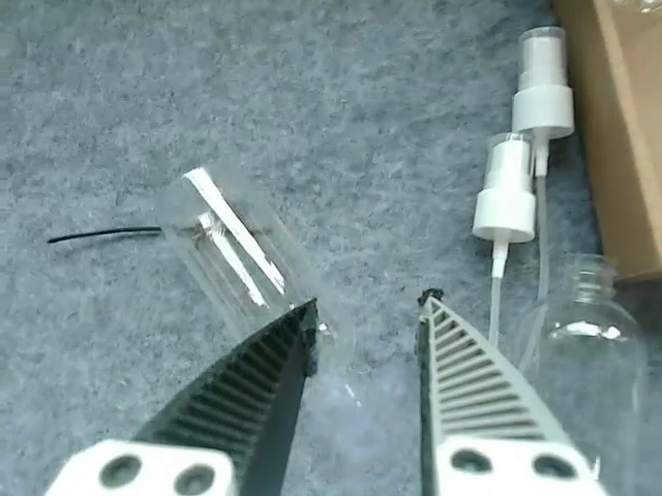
Q: Pixel (x=581, y=242) is how far from the camera in millimeters?
A: Estimated at 188 mm.
Q: camera to pixel (x=66, y=66) distance pls
(Unit: millimeters)
A: It's about 246 mm away.
Q: At what distance from the camera does pixel (x=9, y=99) appear in millimeters?
A: About 249 mm from the camera.
Q: Give me the range from the camera to pixel (x=245, y=124). (Unit: millimeters)
A: It's about 222 mm away.
Q: Depth-wise, pixel (x=230, y=225) or pixel (x=254, y=433): which comes first?
A: Pretty sure it's pixel (x=254, y=433).
